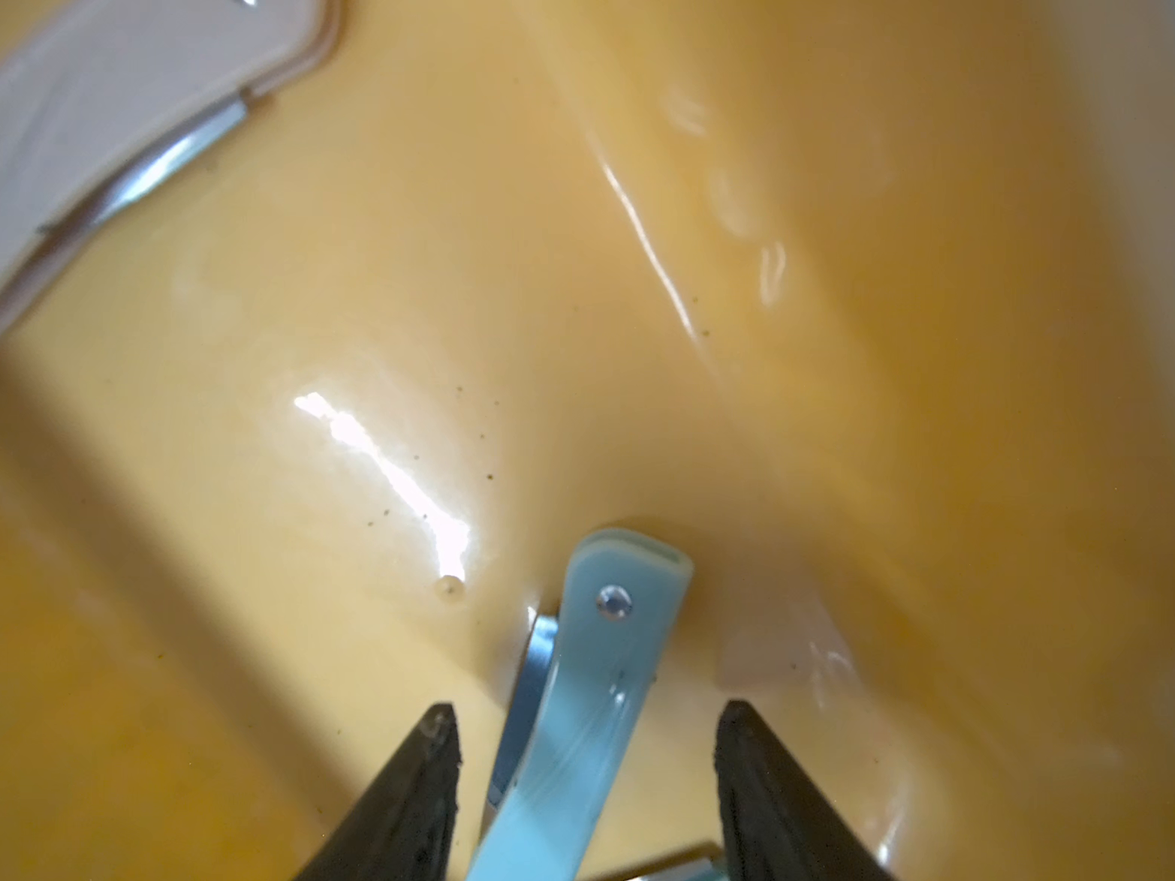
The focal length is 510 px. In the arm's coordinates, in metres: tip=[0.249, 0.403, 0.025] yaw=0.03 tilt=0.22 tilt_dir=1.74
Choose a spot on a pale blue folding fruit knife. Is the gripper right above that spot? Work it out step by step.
Pale blue folding fruit knife: at (600, 661)
Where the gripper would land: (578, 713)
Gap right in the image ≈ 0.004 m
Gap up in the image ≈ 0.011 m
Image right, in the arm's axes = (cos(yaw), sin(yaw)) = (cos(0.03), sin(0.03)) = (1.000, 0.030)
Image up, in the arm's axes = (-sin(yaw), cos(yaw)) = (-0.030, 1.000)
Move = gap right · image right + gap up · image up = 0.004 · (1.000, 0.030) + 0.011 · (-0.030, 1.000) = (0.004, 0.011) m
Target = tip + move = (0.249, 0.403) + (0.004, 0.011) = (0.253, 0.414) m
Length of the move = √(0.004² + 0.011²) = 0.012 m
Lined up (within 0.02 m)? 0.012 < 0.02, so yes
